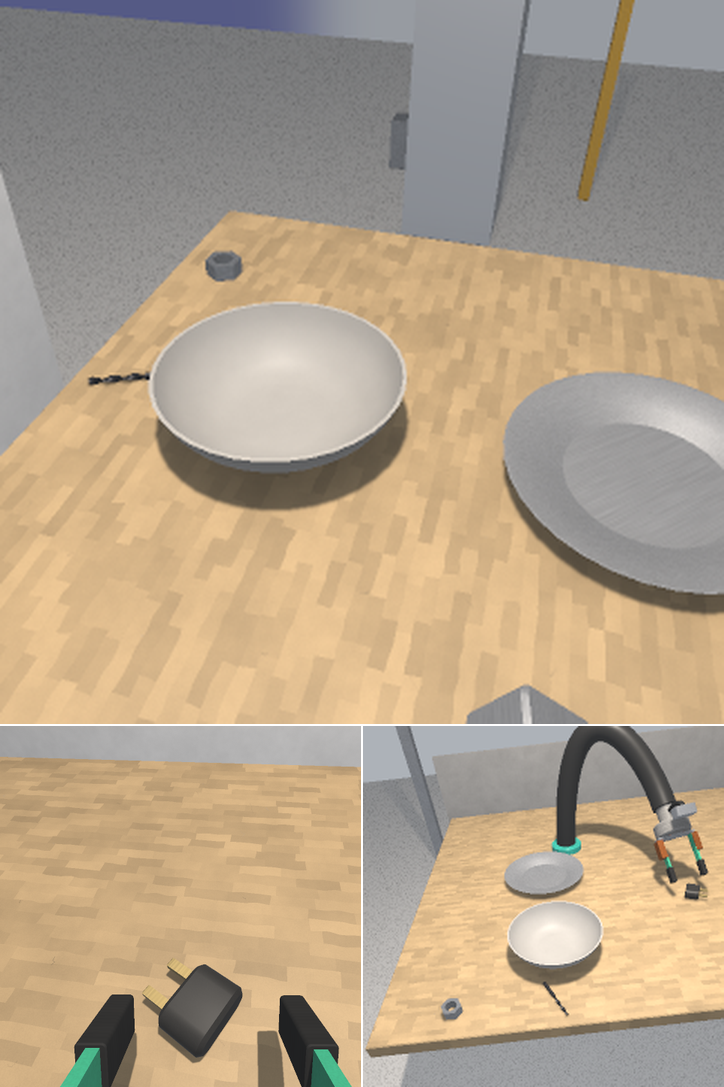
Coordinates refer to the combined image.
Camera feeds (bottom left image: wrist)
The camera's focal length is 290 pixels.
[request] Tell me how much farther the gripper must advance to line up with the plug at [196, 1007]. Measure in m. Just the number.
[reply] 0.019
